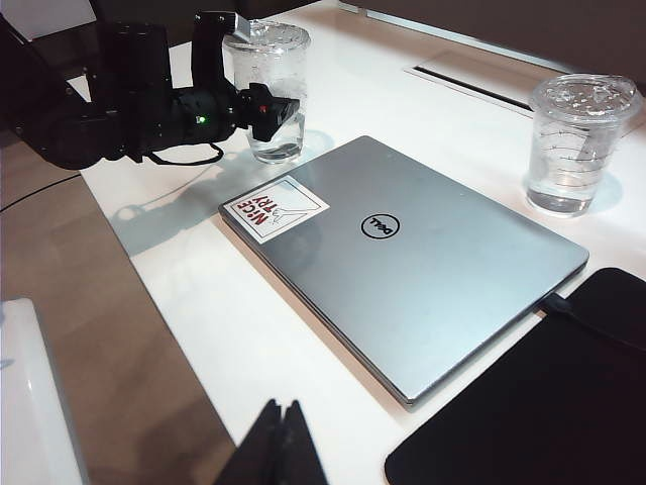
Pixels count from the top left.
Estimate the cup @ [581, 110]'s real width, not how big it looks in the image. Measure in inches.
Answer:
approx. 3.1 in
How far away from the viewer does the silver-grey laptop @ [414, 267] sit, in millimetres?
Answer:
approx. 434 mm
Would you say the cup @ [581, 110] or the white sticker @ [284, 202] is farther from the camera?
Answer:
the white sticker
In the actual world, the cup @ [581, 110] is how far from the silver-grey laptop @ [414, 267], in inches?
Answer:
approx. 8.1 in
